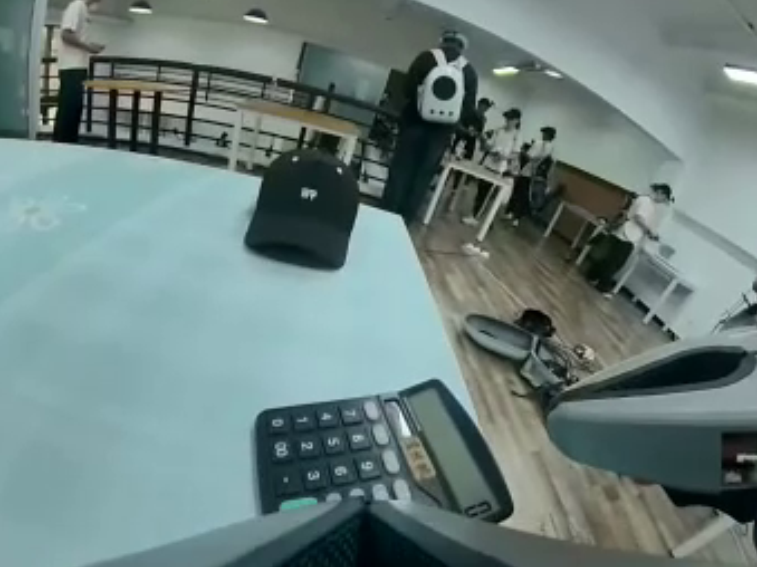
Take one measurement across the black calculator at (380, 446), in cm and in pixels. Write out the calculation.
True span: about 15.5 cm
Endpoints: (254, 442), (489, 451)
Span in the image = sqrt((489 - 254)^2 + (451 - 442)^2) = 235 px
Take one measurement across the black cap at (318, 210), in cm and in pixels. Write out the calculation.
True span: about 14.5 cm
Endpoints: (261, 193), (355, 222)
Span in the image = sqrt((355 - 261)^2 + (222 - 193)^2) = 98 px
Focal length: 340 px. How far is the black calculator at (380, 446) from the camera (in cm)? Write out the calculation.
Depth = focal length * true span / span in the image = 340 * 15.5 / 235 = 22.4 cm
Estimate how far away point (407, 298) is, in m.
0.451
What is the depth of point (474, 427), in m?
0.225
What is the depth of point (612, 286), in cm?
407.2
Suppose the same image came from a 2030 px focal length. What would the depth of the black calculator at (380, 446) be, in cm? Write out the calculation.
Depth = focal length * true span / span in the image = 2030 * 15.5 / 235 = 133.9 cm
